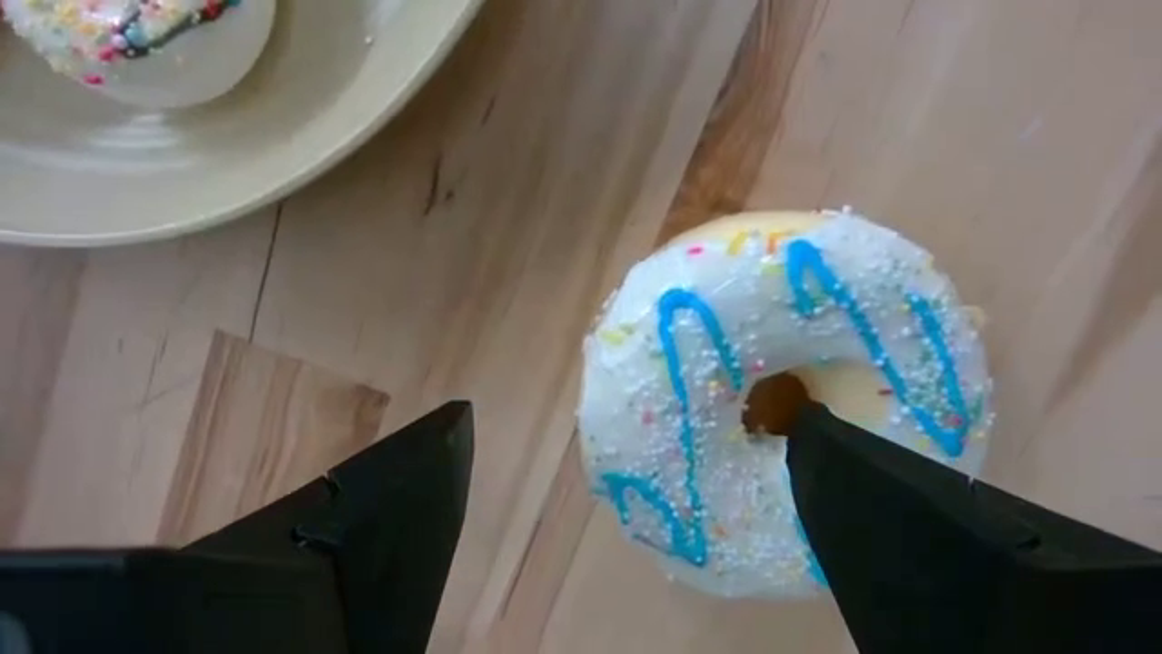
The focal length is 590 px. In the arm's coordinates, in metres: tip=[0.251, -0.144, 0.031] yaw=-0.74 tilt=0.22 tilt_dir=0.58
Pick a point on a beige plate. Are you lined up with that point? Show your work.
Beige plate: pixel (118, 173)
Going straight down, the gripper lands at: (639, 432)
Gap right in the picture ≈ -0.102 m
Gap up in the picture ≈ 0.050 m
Picture right, in the arm's axes = (cos(yaw), sin(yaw)) = (cos(-0.74), sin(-0.74)) = (0.738, -0.674)
Picture up, in the arm's axes = (-sin(yaw), cos(yaw)) = (0.674, 0.738)
Move = gap right × picture right + gap up × picture up = -0.102 × (0.738, -0.674) + 0.050 × (0.674, 0.738) = (-0.042, 0.106) m
New position = tip + move = (0.251, -0.144) + (-0.042, 0.106) = (0.209, -0.038) m
Distance to move = √((-0.042)² + 0.106²) = 0.114 m
Lined up (within 0.02 m)? 0.114 ≥ 0.02, so no
